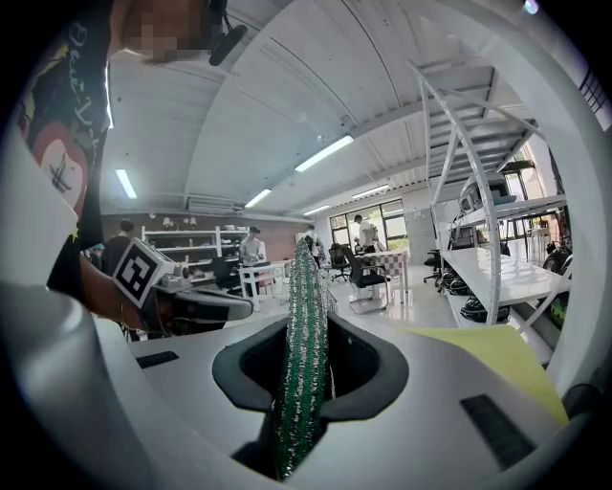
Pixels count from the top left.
[INFO] viewer distance to the spot at x=296, y=231: 5.52 m
[INFO] line length the spot at x=296, y=231 to the spot at x=205, y=169: 3.66 m
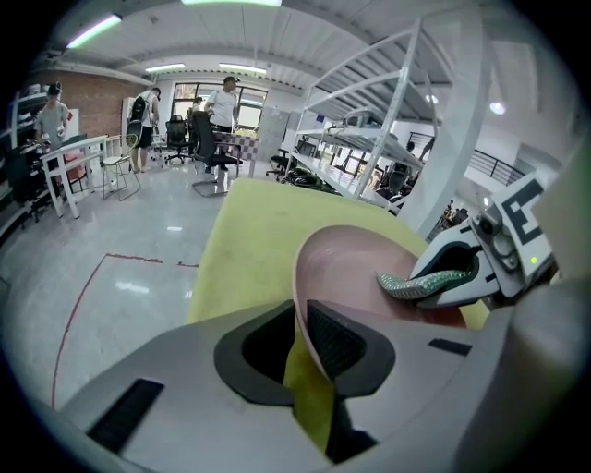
[INFO] viewer distance to the mat at pixel x=254, y=231: 0.20 m
[INFO] line length the mat at pixel x=254, y=231 to the spot at x=274, y=108: 5.64 m
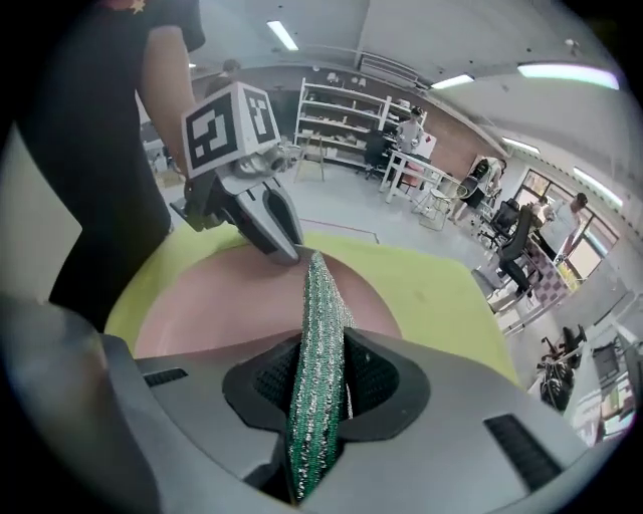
[INFO] viewer distance to the spot at x=289, y=177: 2.55 m
[INFO] line length the plate at pixel x=221, y=302 to the spot at x=244, y=194: 0.12 m
